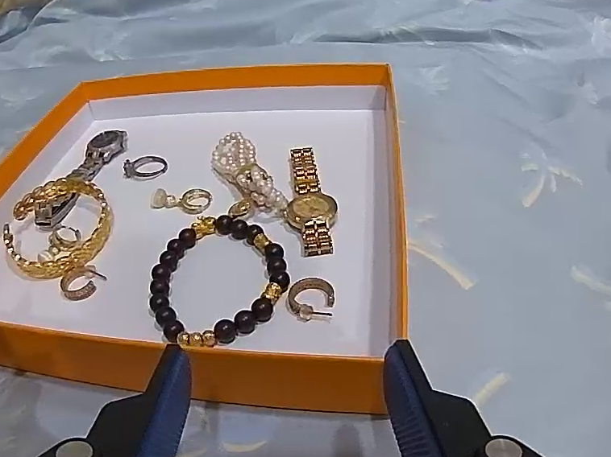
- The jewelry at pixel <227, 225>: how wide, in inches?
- ~2.3 in
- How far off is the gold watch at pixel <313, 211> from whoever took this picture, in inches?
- ~8.7 in
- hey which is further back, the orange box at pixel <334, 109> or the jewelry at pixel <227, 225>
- The orange box
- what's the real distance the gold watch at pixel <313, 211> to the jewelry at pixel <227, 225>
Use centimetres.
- ~3.9 cm
